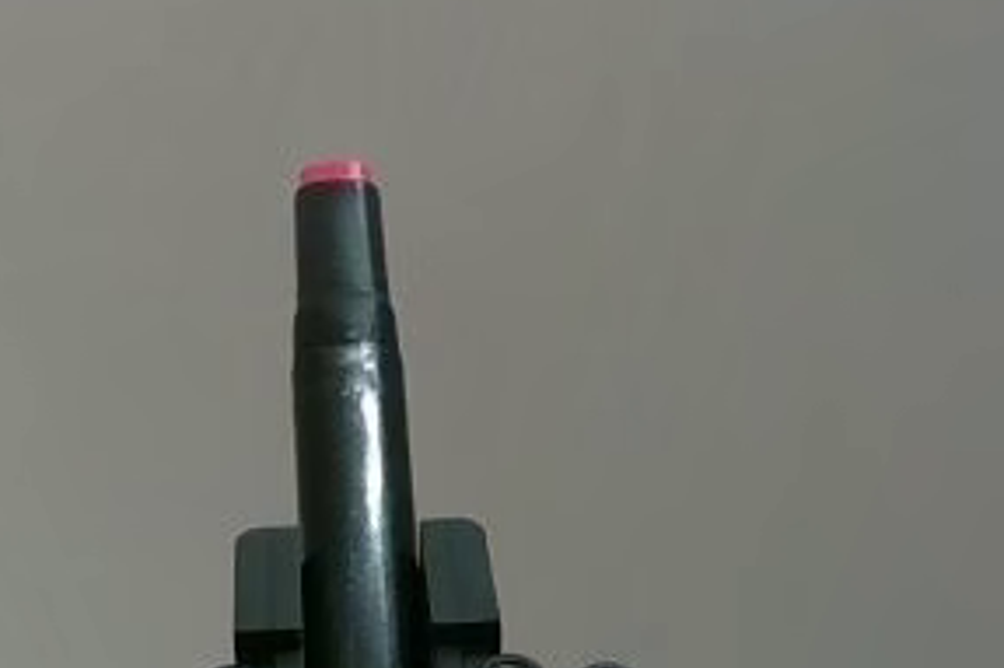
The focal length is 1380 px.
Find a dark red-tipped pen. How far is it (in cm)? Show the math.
Position in the image: (351, 435)
Endpoints: (303, 506), (411, 498)
Size in pixels = √((411 - 303)² + (506 - 498)²) = 108 px
True size ≈ 1.3 cm
Distance from the camera = focal length · true size / size in pixels = 1380 · 1.3 / 108 = 16.6 cm
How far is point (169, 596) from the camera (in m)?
0.309
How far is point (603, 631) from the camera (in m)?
0.274
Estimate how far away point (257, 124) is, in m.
0.304
